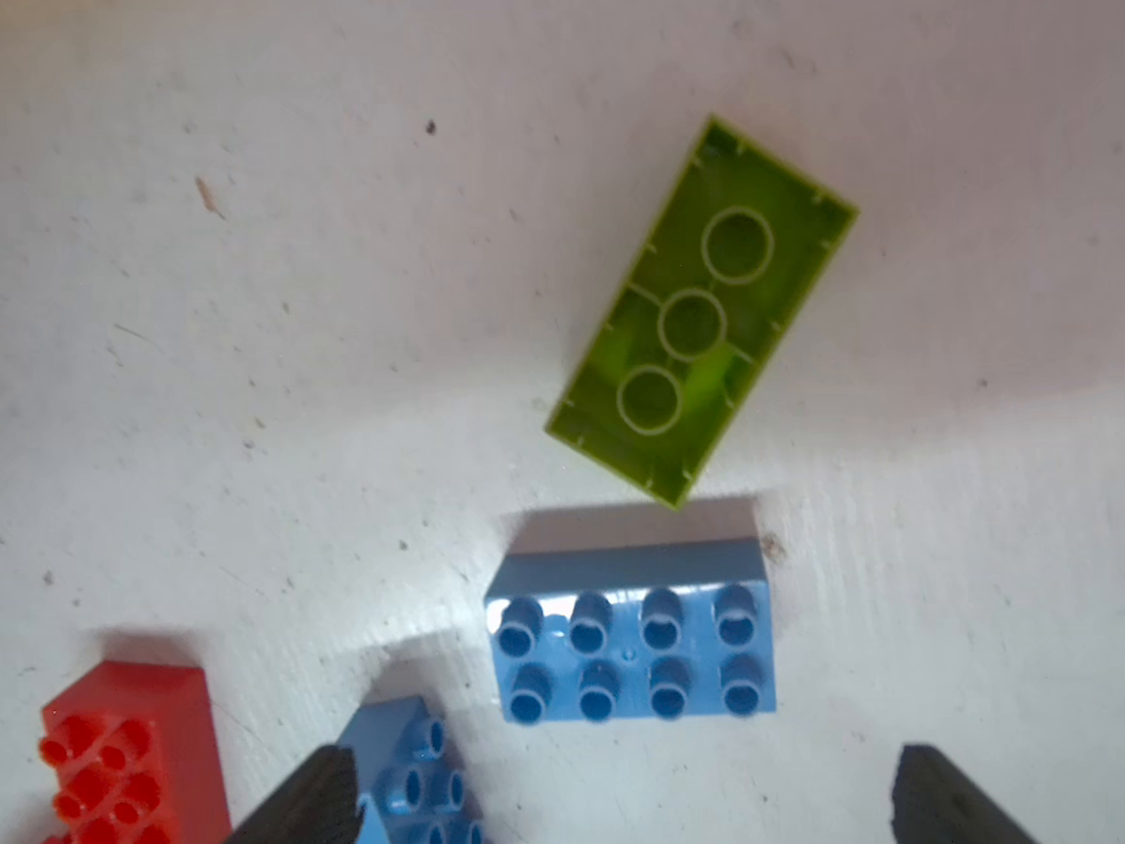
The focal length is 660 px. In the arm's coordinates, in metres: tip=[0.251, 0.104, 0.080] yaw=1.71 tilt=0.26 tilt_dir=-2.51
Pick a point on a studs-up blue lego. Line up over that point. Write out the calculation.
Studs-up blue lego: at (631, 644)
Spot straight below the gripper: (645, 583)
Error right in the picture ≈ -0.003 m
Error up in the picture ≈ -0.014 m
Picture right, in the arm's axes = (cos(yaw), sin(yaw)) = (cos(1.71), sin(1.71)) = (-0.139, 0.990)
Picture up, in the arm's axes = (-sin(yaw), cos(yaw)) = (-0.990, -0.139)
Move = error right × picture right + error up × picture up = -0.003 × (-0.139, 0.990) + (-0.014) × (-0.990, -0.139) = (0.014, -0.001) m
Goal = tip + move = (0.251, 0.104) + (0.014, -0.001) = (0.265, 0.103) m
Length of the move = √(0.014² + (-0.001)²) = 0.014 m
Lined up already (within 0.02 m)? 0.014 < 0.02, so yes
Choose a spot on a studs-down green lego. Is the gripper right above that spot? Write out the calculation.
Studs-down green lego: at (695, 308)
Spot straight below the gripper: (645, 583)
Error right in the picture ≈ 0.010 m
Error up in the picture ≈ 0.058 m
Picture right, in the arm's axes = (cos(yaw), sin(yaw)) = (cos(1.71), sin(1.71)) = (-0.139, 0.990)
Picture up, in the arm's axes = (-sin(yaw), cos(yaw)) = (-0.990, -0.139)
Move = error right × picture right + error up × picture up = 0.010 × (-0.139, 0.990) + 0.058 × (-0.990, -0.139) = (-0.059, 0.002) m
Goal = tip + move = (0.251, 0.104) + (-0.059, 0.002) = (0.192, 0.106) m
Length of the move = √((-0.059)² + 0.002²) = 0.059 m
Lined up (within 0.02 m)? 0.059 ≥ 0.02, so no
